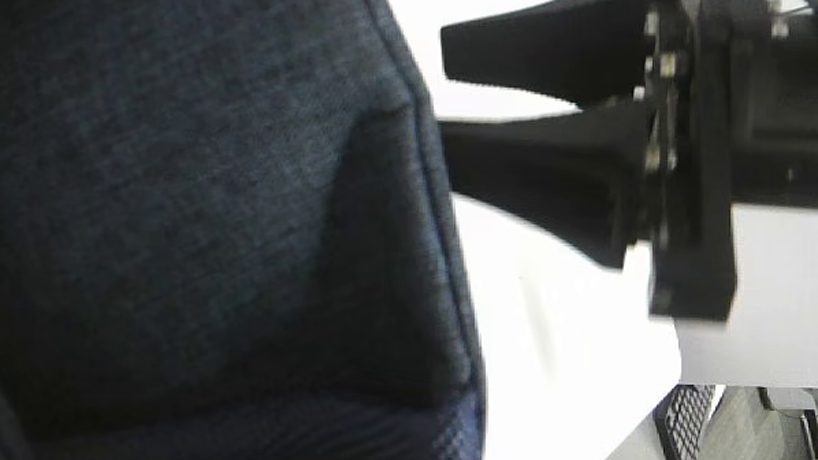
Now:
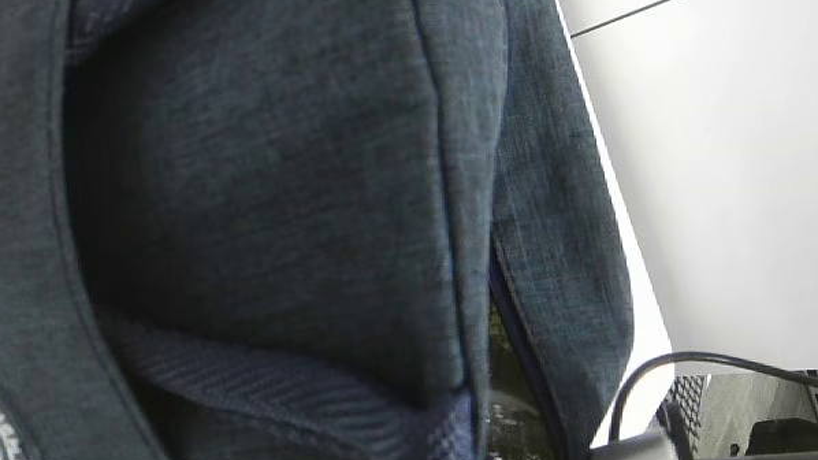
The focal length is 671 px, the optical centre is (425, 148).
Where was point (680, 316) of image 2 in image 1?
[688, 330]
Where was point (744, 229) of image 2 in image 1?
[756, 252]
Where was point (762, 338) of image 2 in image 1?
[763, 358]
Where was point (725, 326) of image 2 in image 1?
[730, 343]
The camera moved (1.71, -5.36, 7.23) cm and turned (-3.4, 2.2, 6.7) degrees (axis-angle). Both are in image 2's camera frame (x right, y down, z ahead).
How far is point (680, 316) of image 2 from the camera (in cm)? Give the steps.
In image 1: (688, 330)
Lens distortion: small
Without the rotation = (688, 330) rotated by (3.4, -2.2, -6.7) degrees = (672, 256)
Shift in y = 256 − 316 = -60 px
Pixels from centre = 256 − 148 = 108 px
Depth = (focal length × move down − pixels from centre × move ahead) / shift = (671 × (-5.36) − 108 × 7.23) / (-60) = (-3596.56 − 780.84) / (-60) = -4377.4 / (-60) = 73.0 cm
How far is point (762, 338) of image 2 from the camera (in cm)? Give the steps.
In image 1: (763, 358)
Lens distortion: small
Without the rotation = (763, 358) rotated by (3.4, -2.2, -6.7) degrees = (746, 274)
Shift in y = 274 − 338 = -64 px
Pixels from centre = 274 − 148 = 126 px
Depth = (focal length × move down − pixels from centre × move ahead) / shift = (671 × (-5.36) − 126 × 7.23) / (-64) = (-3596.56 − 910.98) / (-64) = -4507.54 / (-64) = 70.4 cm
